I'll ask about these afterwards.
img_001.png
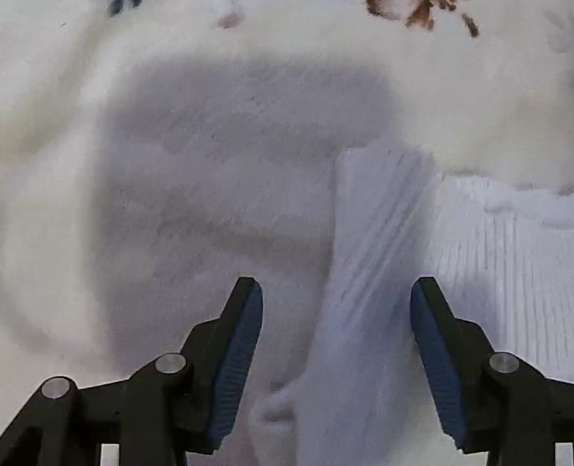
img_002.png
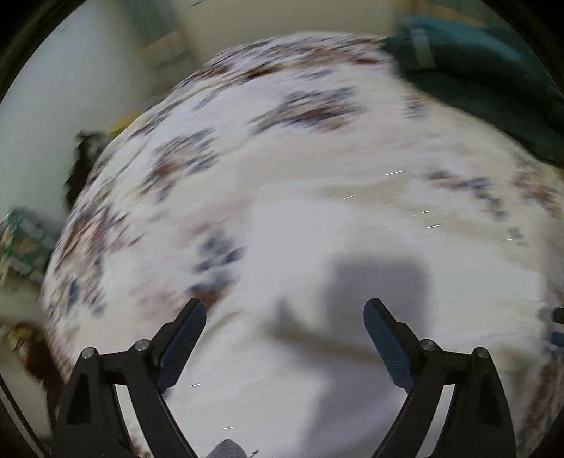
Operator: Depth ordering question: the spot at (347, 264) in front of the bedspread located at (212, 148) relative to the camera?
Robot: yep
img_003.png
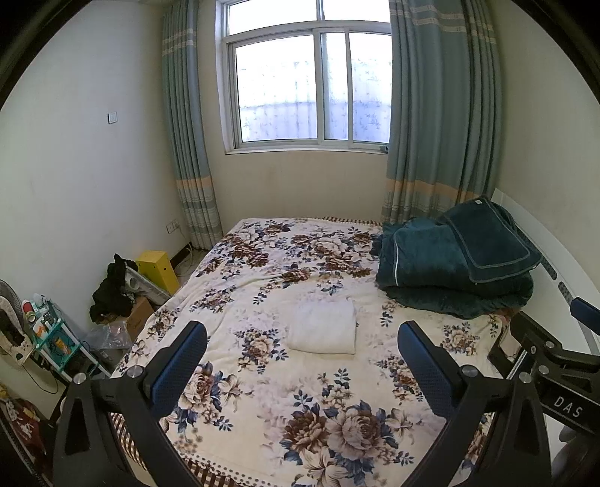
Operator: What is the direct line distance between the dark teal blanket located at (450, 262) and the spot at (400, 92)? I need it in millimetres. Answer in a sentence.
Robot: A string stretched from the dark teal blanket located at (450, 262) to the spot at (400, 92) would measure 1118 millimeters.
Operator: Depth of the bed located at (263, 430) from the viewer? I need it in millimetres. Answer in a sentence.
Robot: The bed located at (263, 430) sits 554 millimeters from the camera.
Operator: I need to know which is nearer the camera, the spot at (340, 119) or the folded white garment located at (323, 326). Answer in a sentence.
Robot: Measured from the camera, the closer of the spot at (340, 119) and the folded white garment located at (323, 326) is the folded white garment located at (323, 326).
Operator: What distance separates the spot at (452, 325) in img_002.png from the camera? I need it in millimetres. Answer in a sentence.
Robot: The distance between the lens and the spot at (452, 325) in img_002.png is 181 millimeters.
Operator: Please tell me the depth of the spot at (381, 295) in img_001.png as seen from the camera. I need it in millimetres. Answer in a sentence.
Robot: From the look of it, the spot at (381, 295) in img_001.png is 147 millimeters from the camera.
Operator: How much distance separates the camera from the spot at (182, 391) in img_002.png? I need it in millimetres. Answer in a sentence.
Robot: Along the camera's viewing axis, the spot at (182, 391) in img_002.png is 197 millimeters out.
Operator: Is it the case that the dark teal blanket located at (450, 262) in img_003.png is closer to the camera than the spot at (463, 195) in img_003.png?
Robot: yep
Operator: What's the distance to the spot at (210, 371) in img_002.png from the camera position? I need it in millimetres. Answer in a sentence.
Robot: In camera coordinates, the spot at (210, 371) in img_002.png has a depth of 208 millimeters.
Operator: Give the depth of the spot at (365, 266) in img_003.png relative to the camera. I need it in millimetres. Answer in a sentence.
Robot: Relative to the camera, the spot at (365, 266) in img_003.png sits at a depth of 1184 millimeters.
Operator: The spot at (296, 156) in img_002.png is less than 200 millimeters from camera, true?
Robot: nope
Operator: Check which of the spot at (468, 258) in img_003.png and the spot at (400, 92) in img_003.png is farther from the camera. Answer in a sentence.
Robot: Of the spot at (468, 258) in img_003.png and the spot at (400, 92) in img_003.png, the camera is farther from the spot at (400, 92) in img_003.png.
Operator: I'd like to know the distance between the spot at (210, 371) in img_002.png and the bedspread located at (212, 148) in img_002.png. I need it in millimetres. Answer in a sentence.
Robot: The actual distance between the spot at (210, 371) in img_002.png and the bedspread located at (212, 148) in img_002.png is close to 395 millimeters.
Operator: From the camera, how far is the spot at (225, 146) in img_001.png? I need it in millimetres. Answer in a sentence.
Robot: The spot at (225, 146) in img_001.png is at a depth of 147 millimeters.
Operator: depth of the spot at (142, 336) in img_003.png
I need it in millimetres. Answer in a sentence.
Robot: The camera is separated from the spot at (142, 336) in img_003.png by 854 millimeters.
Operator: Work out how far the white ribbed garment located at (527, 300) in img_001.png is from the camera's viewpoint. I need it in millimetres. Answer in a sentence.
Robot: From the lens, the white ribbed garment located at (527, 300) in img_001.png is about 145 millimeters away.
